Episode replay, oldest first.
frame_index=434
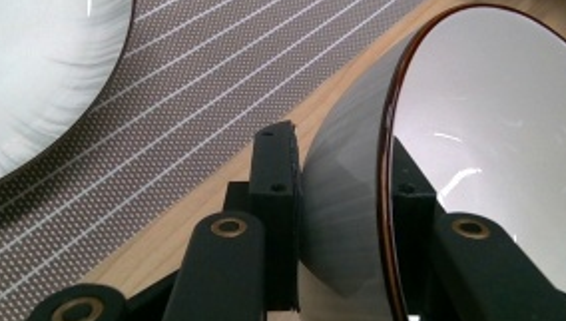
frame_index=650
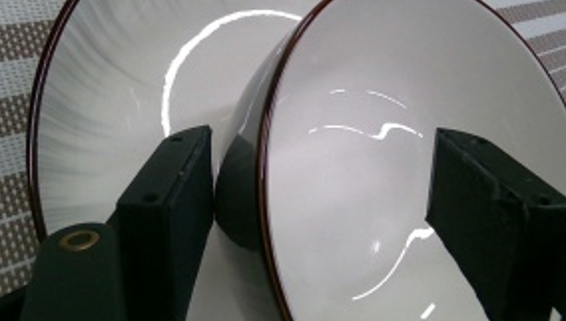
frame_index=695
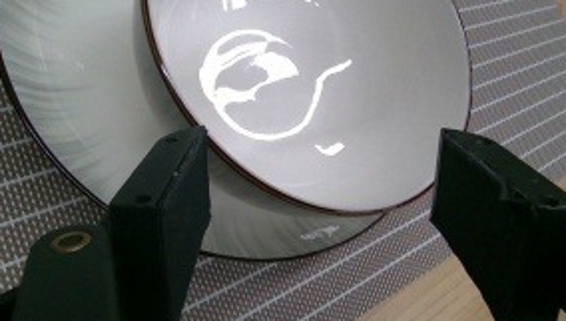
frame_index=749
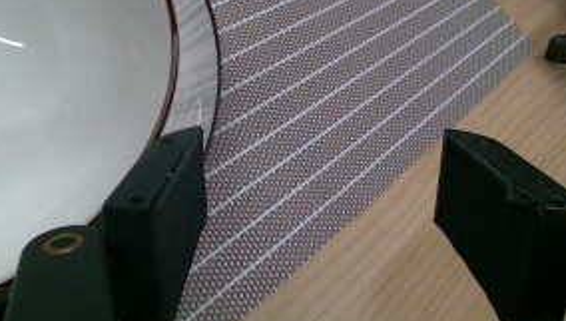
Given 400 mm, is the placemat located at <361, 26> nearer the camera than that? Yes.
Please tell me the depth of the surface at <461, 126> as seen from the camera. The surface at <461, 126> sits about 234 mm away.
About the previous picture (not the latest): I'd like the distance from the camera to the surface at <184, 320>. That's 162 mm.
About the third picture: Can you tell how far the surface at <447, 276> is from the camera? The surface at <447, 276> sits about 221 mm away.
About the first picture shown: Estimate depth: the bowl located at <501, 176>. I'd say 176 mm.
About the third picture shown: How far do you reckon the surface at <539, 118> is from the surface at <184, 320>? About 259 mm apart.
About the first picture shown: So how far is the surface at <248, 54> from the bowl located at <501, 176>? About 129 mm apart.
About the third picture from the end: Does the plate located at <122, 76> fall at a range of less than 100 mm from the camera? No.
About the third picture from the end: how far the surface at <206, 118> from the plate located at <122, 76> The distance is about 31 mm.
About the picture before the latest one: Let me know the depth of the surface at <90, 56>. Its depth is about 159 mm.
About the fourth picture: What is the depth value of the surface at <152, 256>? Estimated at 71 mm.
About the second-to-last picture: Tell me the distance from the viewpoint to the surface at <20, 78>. Maybe 130 mm.
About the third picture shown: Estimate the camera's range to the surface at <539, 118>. Roughly 288 mm from the viewpoint.
